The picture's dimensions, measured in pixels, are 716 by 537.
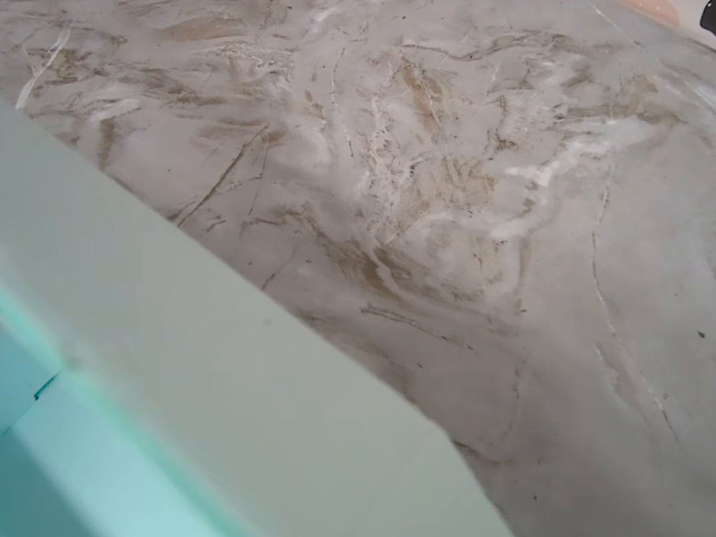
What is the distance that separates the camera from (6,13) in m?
0.347

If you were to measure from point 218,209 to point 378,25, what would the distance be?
0.190 m

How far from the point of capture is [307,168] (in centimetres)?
27.3

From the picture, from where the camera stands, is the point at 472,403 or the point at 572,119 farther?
the point at 572,119

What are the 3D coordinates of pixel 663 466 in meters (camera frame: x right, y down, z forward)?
(0.123, 0.074, 0.195)

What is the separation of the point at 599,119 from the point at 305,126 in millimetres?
187

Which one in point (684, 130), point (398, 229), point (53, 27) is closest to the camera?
point (398, 229)

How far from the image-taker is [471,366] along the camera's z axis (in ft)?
0.704

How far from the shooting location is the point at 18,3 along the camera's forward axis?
1.165 feet

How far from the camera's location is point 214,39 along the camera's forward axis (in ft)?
1.102

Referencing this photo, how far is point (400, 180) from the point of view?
0.271 meters

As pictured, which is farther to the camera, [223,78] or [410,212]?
[223,78]

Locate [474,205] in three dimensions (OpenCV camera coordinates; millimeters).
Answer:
(64, -33, 262)

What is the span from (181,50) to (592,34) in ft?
0.983

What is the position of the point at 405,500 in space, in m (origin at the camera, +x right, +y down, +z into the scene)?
(0.007, 0.032, 0.073)

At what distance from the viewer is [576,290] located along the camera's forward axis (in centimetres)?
23.6

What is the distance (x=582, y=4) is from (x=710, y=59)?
99 mm

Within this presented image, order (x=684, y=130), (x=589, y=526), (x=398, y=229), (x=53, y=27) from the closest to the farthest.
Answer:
(x=589, y=526) < (x=398, y=229) < (x=684, y=130) < (x=53, y=27)

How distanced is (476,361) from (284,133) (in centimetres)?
16.8

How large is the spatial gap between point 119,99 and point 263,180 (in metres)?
0.117

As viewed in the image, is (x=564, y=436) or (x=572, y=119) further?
(x=572, y=119)

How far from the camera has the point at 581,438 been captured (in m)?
0.200

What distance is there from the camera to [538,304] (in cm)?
23.2
